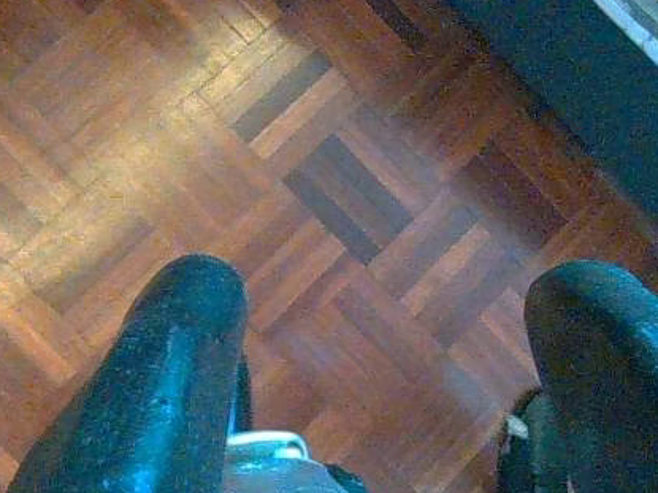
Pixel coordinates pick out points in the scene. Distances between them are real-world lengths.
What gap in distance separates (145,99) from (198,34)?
0.087 metres

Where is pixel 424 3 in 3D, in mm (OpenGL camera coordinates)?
(103, 263, -698)

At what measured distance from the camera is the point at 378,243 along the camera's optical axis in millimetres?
674

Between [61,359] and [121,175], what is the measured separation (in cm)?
18.7

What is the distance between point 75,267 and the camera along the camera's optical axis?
626 mm

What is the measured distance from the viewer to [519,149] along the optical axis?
701 millimetres

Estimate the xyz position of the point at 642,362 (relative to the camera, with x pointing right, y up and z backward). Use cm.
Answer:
(3.5, -1.3, -7.1)

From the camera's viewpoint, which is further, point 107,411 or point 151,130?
point 151,130

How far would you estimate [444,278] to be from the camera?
680mm

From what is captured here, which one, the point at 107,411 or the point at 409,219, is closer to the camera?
the point at 107,411

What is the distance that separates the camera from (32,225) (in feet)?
2.050

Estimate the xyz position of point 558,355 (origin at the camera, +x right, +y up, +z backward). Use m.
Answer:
(0.034, -0.016, -0.094)

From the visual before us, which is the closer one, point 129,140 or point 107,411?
point 107,411

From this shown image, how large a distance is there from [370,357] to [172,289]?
0.590 metres

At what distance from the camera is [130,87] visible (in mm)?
648

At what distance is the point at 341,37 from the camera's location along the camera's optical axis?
26.90 inches

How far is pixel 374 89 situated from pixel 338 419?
13.66 inches

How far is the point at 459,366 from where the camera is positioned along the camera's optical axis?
2.211 feet

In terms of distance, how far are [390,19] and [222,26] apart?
7.03 inches

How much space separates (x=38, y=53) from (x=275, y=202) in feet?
0.898

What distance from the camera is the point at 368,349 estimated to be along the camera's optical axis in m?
0.663
